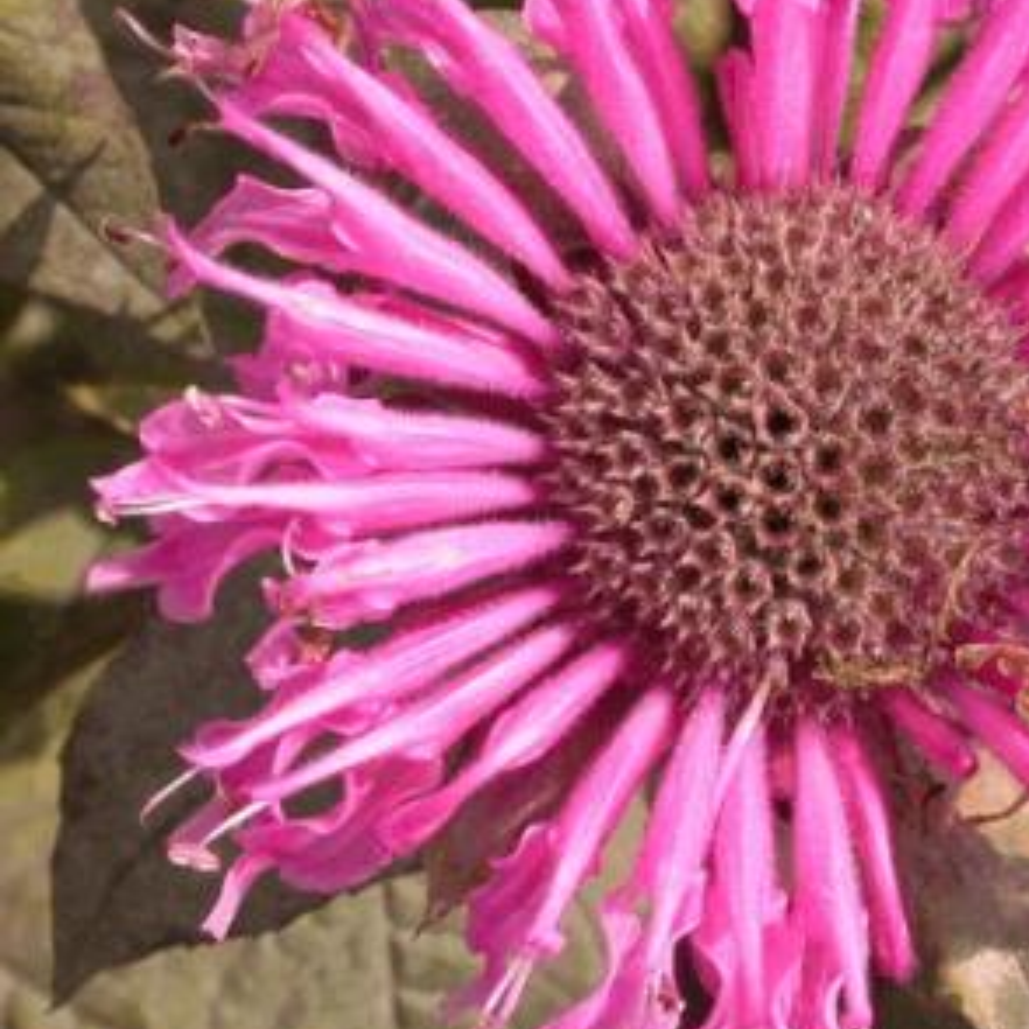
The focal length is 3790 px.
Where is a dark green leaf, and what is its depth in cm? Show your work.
Location: (124, 778)
Opposite edges: (68, 995), (222, 603)
Apparent span = √((222 − 68)² + (995 − 603)²) = 421 px
Real span ≈ 2.0 cm
Distance = focal length × real span ÷ apparent span = 3790 × 2.0 ÷ 421 = 18.0 cm
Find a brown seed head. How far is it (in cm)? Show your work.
Location: (792, 446)
Opposite edges: (726, 197), (859, 687)
Apparent span = √((859 − 726)² + (687 − 197)²) = 508 px
Real span ≈ 2.3 cm
Distance = focal length × real span ÷ apparent span = 3790 × 2.3 ÷ 508 = 17.2 cm
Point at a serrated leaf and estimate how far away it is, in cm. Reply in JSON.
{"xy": [1020, 946], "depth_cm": 16.5}
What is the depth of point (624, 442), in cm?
17.2
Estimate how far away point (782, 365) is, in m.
0.173
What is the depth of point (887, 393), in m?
0.172
